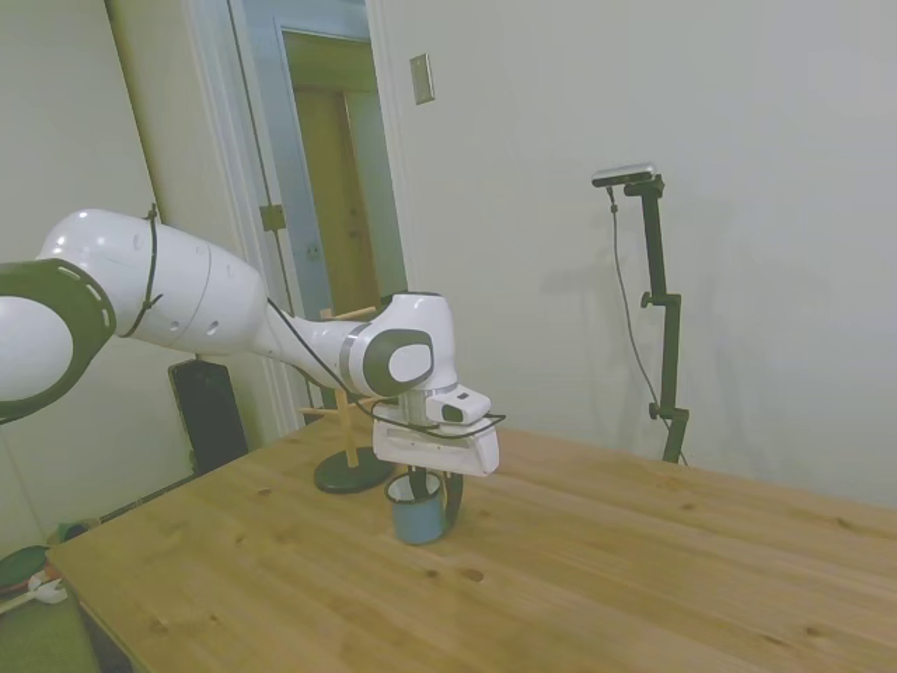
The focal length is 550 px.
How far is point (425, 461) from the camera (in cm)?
79.3
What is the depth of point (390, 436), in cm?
82.0
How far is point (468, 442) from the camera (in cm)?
75.1
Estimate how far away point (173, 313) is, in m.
0.480
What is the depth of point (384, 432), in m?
0.824
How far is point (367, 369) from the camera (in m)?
0.660
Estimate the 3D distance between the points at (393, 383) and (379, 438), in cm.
19.1
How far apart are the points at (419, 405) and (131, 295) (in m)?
0.391
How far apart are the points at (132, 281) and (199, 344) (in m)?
0.086
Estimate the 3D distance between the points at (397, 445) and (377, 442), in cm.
3.7
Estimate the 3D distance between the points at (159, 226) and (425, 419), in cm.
40.5
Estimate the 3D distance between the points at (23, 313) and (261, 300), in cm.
20.9
